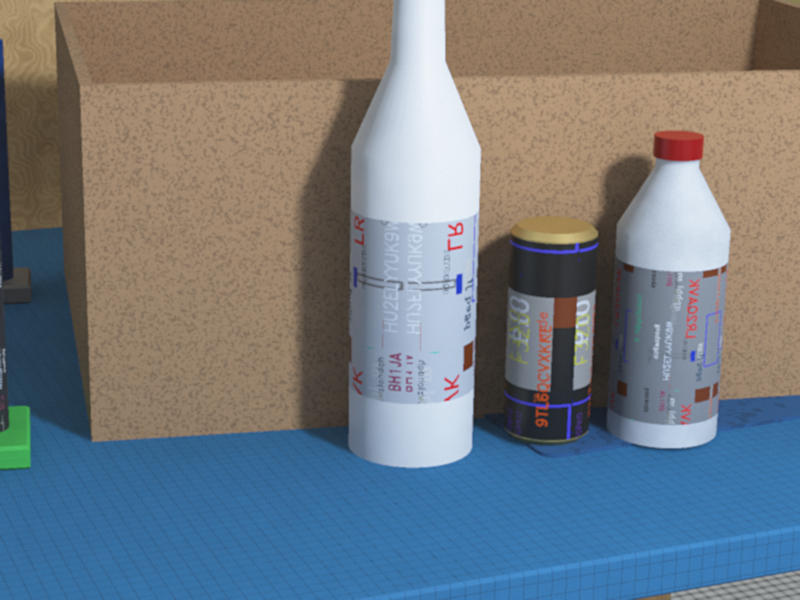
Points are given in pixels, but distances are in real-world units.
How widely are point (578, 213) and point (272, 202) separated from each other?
0.20 metres

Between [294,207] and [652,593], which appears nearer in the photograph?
[652,593]

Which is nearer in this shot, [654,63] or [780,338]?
[780,338]

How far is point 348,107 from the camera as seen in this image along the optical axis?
1.08 meters

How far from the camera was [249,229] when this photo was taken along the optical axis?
1.09 metres

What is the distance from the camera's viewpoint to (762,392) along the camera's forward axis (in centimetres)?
119.5

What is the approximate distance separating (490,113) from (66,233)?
0.42 m

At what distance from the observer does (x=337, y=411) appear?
1132 millimetres

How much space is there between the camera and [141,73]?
56.59 inches

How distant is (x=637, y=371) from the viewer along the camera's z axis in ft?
3.59

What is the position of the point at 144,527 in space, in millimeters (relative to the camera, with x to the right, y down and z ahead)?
(-139, 124, 978)

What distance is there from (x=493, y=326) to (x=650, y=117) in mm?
164

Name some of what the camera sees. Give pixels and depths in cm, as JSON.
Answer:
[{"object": "can", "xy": [550, 329], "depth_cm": 107.6}]

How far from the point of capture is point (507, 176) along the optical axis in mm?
1113

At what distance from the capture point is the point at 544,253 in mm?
1064

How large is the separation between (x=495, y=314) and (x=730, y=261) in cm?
15.9

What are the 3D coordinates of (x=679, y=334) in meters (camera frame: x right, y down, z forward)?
(0.168, 0.021, 1.081)
